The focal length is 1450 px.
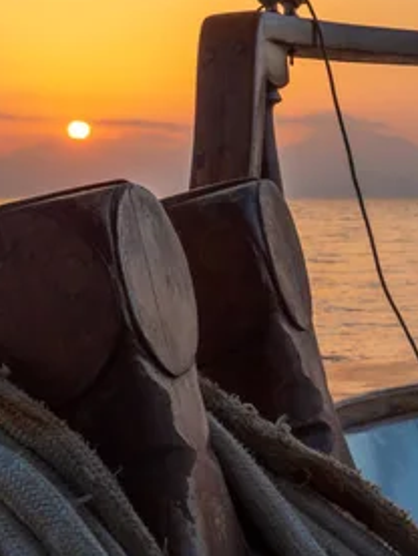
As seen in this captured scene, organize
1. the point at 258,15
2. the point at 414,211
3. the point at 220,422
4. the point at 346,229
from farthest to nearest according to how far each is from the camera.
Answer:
the point at 414,211, the point at 346,229, the point at 258,15, the point at 220,422

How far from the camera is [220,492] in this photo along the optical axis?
4.06 feet

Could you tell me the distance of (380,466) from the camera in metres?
3.20

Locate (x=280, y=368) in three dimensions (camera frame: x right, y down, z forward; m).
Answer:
(0.07, 0.09, 1.50)

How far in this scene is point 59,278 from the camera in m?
1.10

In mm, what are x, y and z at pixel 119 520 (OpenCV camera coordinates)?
(-66, 180, 1087)

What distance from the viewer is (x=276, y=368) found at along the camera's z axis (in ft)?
4.91

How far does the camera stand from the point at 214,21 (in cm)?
287

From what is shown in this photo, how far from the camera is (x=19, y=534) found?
1042 mm

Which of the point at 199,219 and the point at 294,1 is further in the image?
the point at 294,1

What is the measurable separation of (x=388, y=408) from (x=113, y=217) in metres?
2.29

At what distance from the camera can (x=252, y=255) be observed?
1452mm

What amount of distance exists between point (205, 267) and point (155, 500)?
358mm

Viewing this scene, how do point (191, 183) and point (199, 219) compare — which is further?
point (191, 183)

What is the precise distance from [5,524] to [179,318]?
0.23 m

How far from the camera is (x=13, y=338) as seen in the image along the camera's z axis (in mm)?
1115

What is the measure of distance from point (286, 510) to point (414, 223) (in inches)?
1754

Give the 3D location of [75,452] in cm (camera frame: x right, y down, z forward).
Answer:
(-10, 13, 109)

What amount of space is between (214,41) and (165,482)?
6.08ft

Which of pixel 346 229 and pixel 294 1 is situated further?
pixel 346 229

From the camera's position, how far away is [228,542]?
1224mm

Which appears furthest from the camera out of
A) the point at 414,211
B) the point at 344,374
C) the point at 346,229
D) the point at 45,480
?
the point at 414,211

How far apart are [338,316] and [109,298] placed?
16656mm
